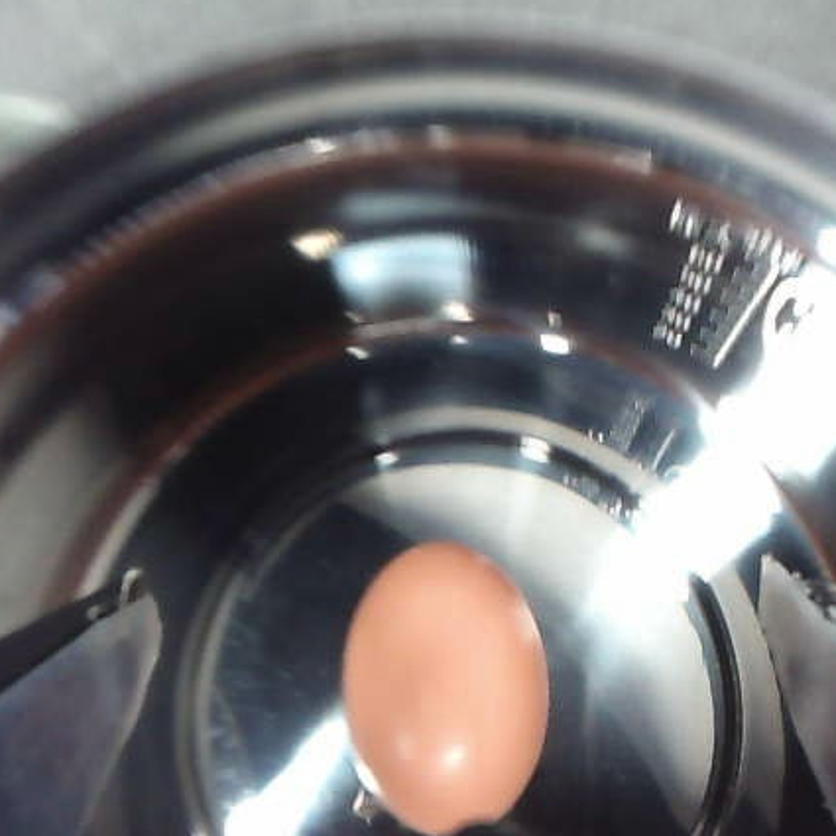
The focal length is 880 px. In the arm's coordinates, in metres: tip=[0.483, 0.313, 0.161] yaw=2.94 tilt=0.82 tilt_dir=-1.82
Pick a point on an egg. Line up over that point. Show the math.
Egg: at (447, 687)
Going straight down, the gripper lands at: (454, 652)
Gap right in the picture ~ -0.002 m
Gap up in the picture ~ -0.006 m
Picture right, in the arm's axes = (cos(yaw), sin(yaw)) = (cos(2.94), sin(2.94)) = (-0.980, 0.200)
Picture up, in the arm's axes = (-sin(yaw), cos(yaw)) = (-0.200, -0.980)
Move = gap right * picture right + gap up * picture up = -0.002 * (-0.980, 0.200) + (-0.006) * (-0.200, -0.980) = (0.003, 0.005) m
Target = tip + move = (0.483, 0.313) + (0.003, 0.005) = (0.486, 0.318) m
Length of the move = sqrt(0.003**2 + 0.005**2) = 0.006 m
Lined up to begin with (within 0.02 m)? 0.006 < 0.02, so yes
